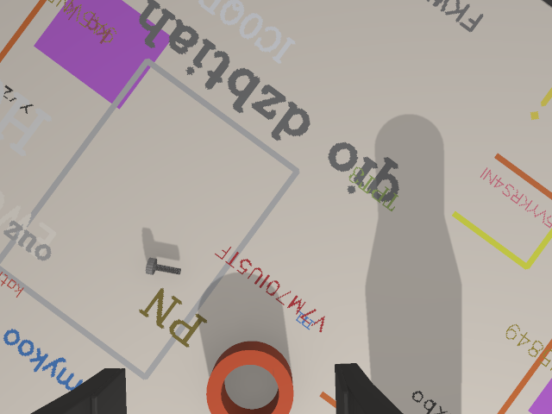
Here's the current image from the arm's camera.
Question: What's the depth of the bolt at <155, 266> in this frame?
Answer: roughly 11.1 in

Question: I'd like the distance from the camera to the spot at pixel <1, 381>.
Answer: roughly 11.3 in

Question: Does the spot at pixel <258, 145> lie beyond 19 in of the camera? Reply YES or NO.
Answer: NO

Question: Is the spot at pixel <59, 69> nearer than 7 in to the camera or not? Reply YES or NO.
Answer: NO

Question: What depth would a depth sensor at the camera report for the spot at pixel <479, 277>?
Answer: roughly 11.3 in

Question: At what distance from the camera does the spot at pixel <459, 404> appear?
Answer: roughly 11.3 in

